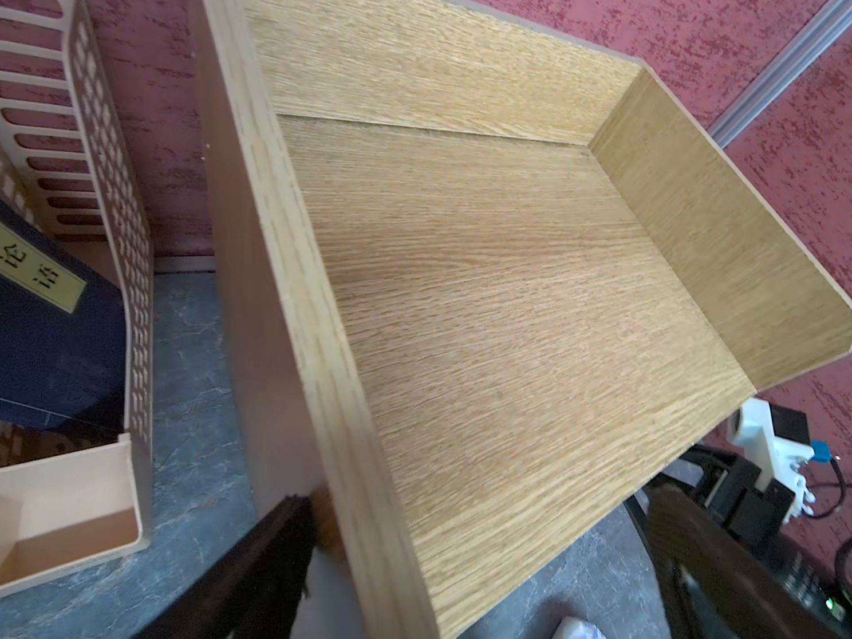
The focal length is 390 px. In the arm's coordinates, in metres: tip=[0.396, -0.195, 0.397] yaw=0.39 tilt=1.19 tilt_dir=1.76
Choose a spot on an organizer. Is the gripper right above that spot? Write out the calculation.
Organizer: pixel (34, 520)
Spot straight below the gripper: (401, 549)
Error right in the image ~ -0.221 m
Error up in the image ~ 0.040 m
Image right, in the arm's axes = (cos(yaw), sin(yaw)) = (cos(0.39), sin(0.39)) = (0.925, 0.380)
Image up, in the arm's axes = (-sin(yaw), cos(yaw)) = (-0.380, 0.925)
Move = error right * image right + error up * image up = -0.221 * (0.925, 0.380) + 0.040 * (-0.380, 0.925) = (-0.220, -0.047) m
Goal = tip + move = (0.396, -0.195) + (-0.220, -0.047) = (0.176, -0.242) m
Distance to move = sqrt((-0.220)**2 + (-0.047)**2) = 0.225 m
Lined up (within 0.02 m)? 0.225 >= 0.02, so no
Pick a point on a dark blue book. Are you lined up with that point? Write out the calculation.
Dark blue book: pixel (30, 320)
Spot straight below the gripper: (401, 549)
Error right in the image ~ -0.256 m
Error up in the image ~ 0.152 m
Image right, in the arm's axes = (cos(yaw), sin(yaw)) = (cos(0.39), sin(0.39)) = (0.925, 0.380)
Image up, in the arm's axes = (-sin(yaw), cos(yaw)) = (-0.380, 0.925)
Move = error right * image right + error up * image up = -0.256 * (0.925, 0.380) + 0.152 * (-0.380, 0.925) = (-0.295, 0.043) m
Goal = tip + move = (0.396, -0.195) + (-0.295, 0.043) = (0.101, -0.152) m
Distance to move = sqrt((-0.295)**2 + 0.043**2) = 0.298 m
Lined up (within 0.02 m)? 0.298 >= 0.02, so no
